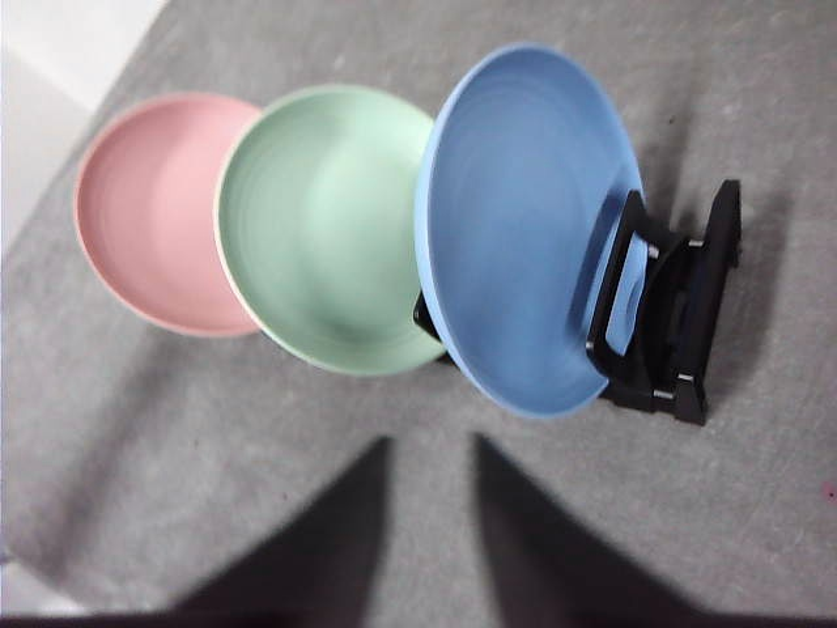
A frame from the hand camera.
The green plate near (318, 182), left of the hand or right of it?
In this image, the green plate near (318, 182) sits on the gripper's left.
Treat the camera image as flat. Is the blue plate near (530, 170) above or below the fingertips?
The blue plate near (530, 170) appears above the fingertips in the camera image.
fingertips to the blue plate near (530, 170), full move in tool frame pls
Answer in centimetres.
The hand-frame displacement from the fingertips to the blue plate near (530, 170) is 5.6cm to the right, 2.7cm up and 23.2cm forward.
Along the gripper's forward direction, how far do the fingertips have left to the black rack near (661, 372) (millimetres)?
The forward distance from the fingertips along the approach axis to the black rack near (661, 372) is 211mm.
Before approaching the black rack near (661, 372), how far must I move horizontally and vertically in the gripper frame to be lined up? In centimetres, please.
The alignment correction needed for the black rack near (661, 372) in the end effector's frame is 13.8cm to the right and 8.9cm down.
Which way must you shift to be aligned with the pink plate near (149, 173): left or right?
The pink plate near (149, 173) lies to the gripper's left.
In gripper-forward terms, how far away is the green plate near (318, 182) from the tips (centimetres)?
Along where the gripper points, the separation between its tips and the green plate near (318, 182) is 31.8cm.
